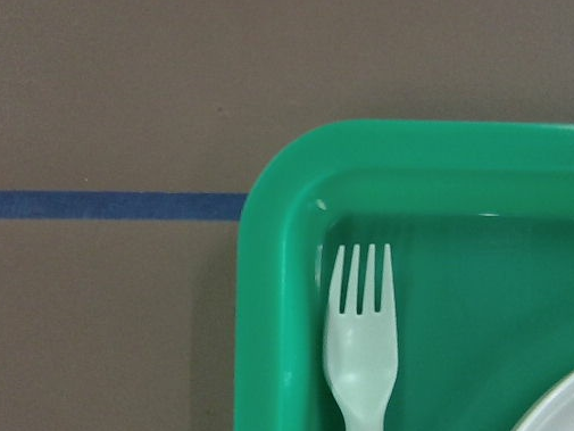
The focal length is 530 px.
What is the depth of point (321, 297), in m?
0.18
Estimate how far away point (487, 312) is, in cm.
18.6
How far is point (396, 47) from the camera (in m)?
0.19
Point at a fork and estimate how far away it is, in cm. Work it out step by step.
Pixel: (362, 372)
Opposite edges: (332, 394), (391, 394)
Size in the image = 391 - 332 = 59 px
Real size ~ 1.9 cm
Depth = focal length * real size / size in the image = 530 * 1.9 / 59 = 17.1 cm
